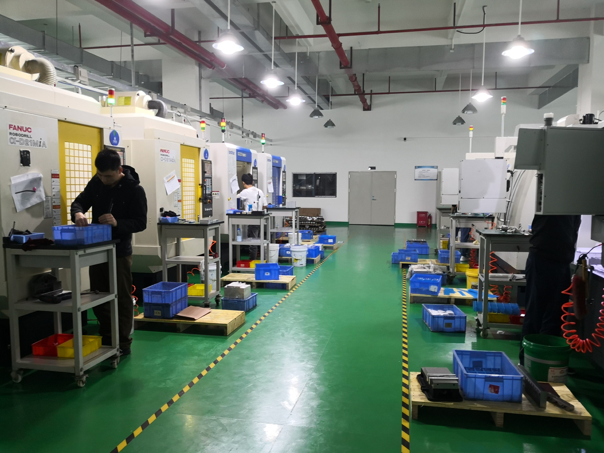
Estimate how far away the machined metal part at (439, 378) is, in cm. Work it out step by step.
Edge pixels: (422, 377), (457, 377)
Physical span: about 23.5 cm
Apparent span = 457 - 422 = 35 px
Focal length: about 470 px
Distance from the camera = focal length * physical span / apparent span = 470 * 23.5 / 35 = 315.6 cm
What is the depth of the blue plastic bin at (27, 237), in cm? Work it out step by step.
Edge pixels: (10, 239), (44, 236)
Physical span: about 26.4 cm
Apparent span = sqrt((44 - 10)^2 + (239 - 236)^2) = 34 px
Distance from the camera = focal length * physical span / apparent span = 470 * 26.4 / 34 = 364.9 cm
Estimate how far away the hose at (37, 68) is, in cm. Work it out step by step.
Edge pixels: (23, 66), (56, 76)
Physical span: about 31.5 cm
Apparent span = sqrt((56 - 23)^2 + (76 - 66)^2) = 34 px
Distance from the camera = focal length * physical span / apparent span = 470 * 31.5 / 34 = 435.4 cm
